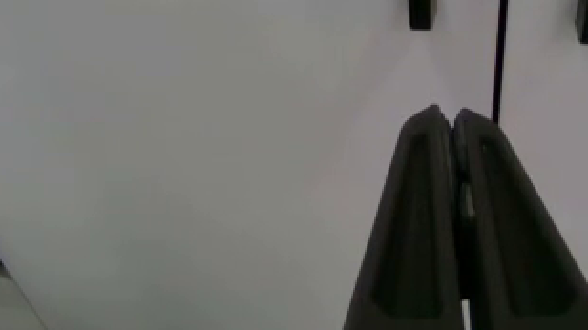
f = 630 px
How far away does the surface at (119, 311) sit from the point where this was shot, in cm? Approx. 58.0 cm.
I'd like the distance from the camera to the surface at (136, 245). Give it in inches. Approx. 20.0 in.
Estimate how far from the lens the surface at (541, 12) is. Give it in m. Approx. 0.301 m.
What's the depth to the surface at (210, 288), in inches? Approx. 20.7 in.
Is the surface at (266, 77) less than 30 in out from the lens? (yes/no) Yes.
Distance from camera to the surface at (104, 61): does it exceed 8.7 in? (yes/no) Yes.
